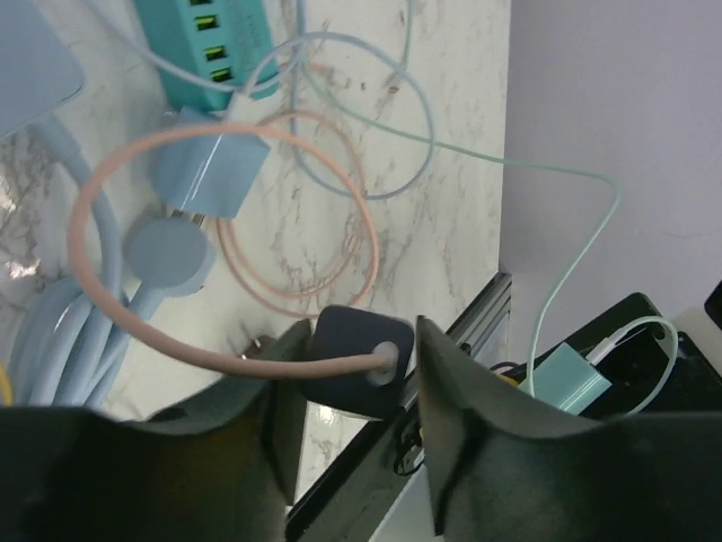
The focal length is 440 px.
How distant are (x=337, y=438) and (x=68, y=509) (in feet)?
1.29

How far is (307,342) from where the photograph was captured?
12.4cm

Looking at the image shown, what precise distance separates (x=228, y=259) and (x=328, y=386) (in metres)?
0.17

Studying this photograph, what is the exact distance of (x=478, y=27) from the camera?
1.612 feet

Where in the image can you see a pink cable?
(75, 243)

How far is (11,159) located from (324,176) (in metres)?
0.19

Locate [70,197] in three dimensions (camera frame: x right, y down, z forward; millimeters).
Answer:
(-127, -32, 187)

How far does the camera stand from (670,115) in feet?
1.85

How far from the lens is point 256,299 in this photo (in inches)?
11.36

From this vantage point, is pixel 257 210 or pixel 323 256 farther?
pixel 323 256

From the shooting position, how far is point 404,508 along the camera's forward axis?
564mm

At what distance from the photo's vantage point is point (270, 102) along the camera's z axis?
0.27 metres

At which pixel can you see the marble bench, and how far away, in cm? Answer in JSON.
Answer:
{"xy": [451, 68], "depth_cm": 45.7}

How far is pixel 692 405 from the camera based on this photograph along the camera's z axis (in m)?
0.26

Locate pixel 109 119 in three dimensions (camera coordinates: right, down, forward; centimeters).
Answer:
(-11.4, -6.8, 19.4)

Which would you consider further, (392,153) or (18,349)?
(392,153)

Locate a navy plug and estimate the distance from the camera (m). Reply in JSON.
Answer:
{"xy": [339, 334], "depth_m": 0.124}

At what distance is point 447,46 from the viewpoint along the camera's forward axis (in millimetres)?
439

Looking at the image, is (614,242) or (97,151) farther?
(614,242)

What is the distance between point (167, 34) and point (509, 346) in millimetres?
794
